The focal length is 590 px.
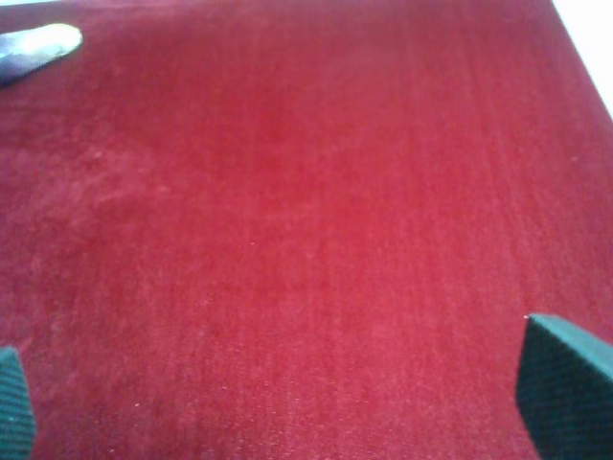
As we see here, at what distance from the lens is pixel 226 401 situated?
0.366 m

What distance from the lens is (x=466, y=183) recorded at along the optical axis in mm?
461

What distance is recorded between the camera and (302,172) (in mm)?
470

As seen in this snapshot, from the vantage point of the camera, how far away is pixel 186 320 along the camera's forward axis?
39.8 cm

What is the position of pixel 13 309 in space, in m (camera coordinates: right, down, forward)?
(-0.203, 0.046, 0.404)

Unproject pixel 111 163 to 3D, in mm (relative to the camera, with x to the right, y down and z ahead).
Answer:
(-162, -63, 477)

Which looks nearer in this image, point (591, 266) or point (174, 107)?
point (591, 266)

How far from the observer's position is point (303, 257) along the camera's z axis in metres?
0.425

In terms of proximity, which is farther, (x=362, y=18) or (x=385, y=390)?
(x=362, y=18)

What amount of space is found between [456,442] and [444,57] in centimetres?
35.1

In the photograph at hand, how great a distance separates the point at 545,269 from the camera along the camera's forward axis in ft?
1.370

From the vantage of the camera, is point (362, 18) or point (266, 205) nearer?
point (266, 205)

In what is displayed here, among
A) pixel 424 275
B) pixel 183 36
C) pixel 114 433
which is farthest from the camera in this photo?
pixel 183 36

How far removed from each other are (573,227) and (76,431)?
36.6cm

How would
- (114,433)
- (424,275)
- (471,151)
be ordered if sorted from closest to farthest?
(114,433), (424,275), (471,151)

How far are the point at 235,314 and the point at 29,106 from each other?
27.8cm

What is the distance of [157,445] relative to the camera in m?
0.352

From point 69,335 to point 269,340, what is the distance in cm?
13.3

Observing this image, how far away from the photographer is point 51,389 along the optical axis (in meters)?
0.372

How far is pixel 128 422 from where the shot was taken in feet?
1.183

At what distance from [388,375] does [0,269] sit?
0.924 feet

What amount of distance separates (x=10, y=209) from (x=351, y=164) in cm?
26.5

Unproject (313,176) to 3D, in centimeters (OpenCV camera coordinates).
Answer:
(0.1, -5.2, 46.7)
